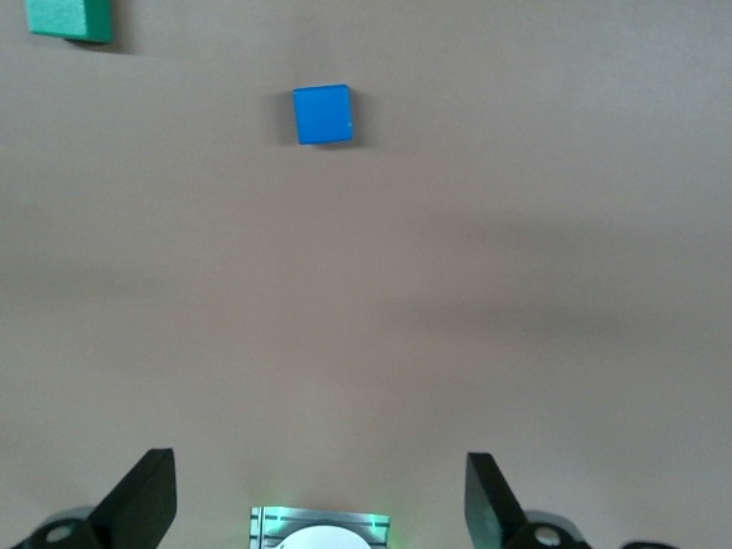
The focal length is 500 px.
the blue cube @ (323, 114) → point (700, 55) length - 38.2 centimetres
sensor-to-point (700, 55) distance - 49.8 centimetres
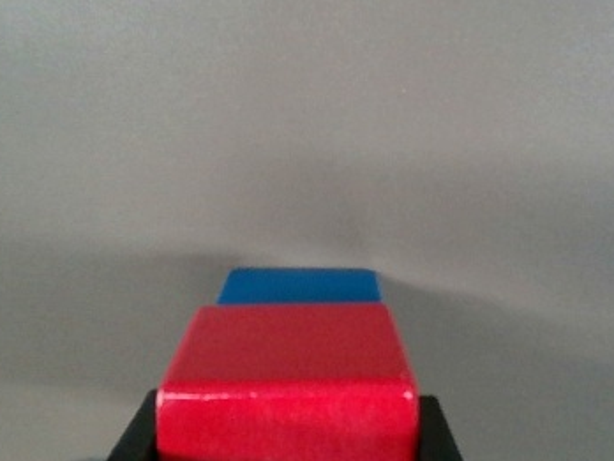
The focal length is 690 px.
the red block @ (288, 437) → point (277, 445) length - 0.3 centimetres
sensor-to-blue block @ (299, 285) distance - 21.6 centimetres
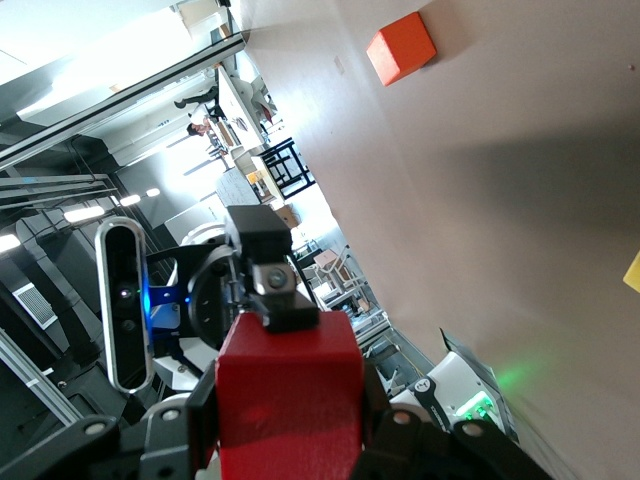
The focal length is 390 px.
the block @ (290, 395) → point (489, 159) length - 37.8 centimetres
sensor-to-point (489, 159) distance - 42.2 centimetres
